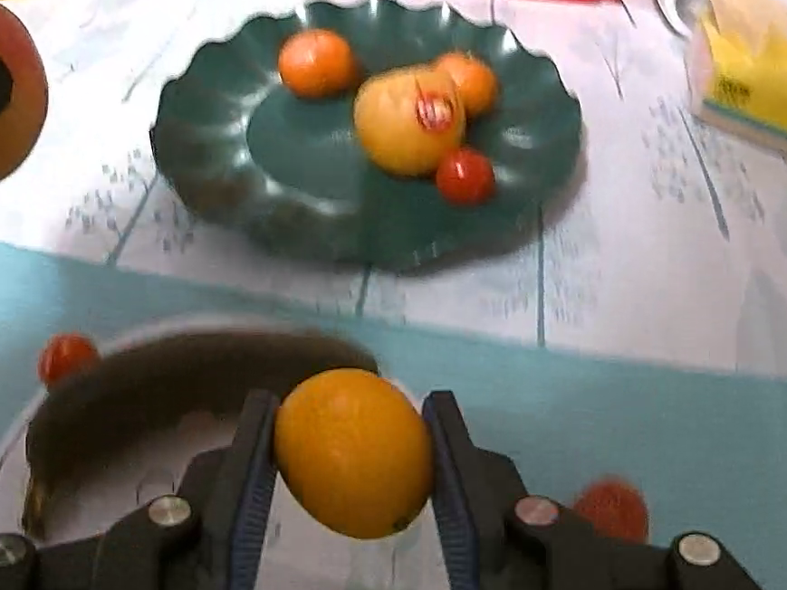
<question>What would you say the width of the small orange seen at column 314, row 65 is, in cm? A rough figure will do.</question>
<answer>About 5 centimeters, judging by the image.</answer>
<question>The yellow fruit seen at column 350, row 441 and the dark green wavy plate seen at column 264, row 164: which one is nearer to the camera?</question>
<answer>Looks like the yellow fruit.</answer>
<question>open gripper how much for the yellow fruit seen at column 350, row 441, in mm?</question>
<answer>The yellow fruit seen at column 350, row 441: about 28 millimeters.</answer>
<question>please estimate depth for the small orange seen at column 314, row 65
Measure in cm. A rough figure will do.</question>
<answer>Roughly 31 centimeters.</answer>
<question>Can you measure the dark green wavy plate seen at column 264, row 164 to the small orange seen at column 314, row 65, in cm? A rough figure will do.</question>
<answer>7 centimeters or so.</answer>
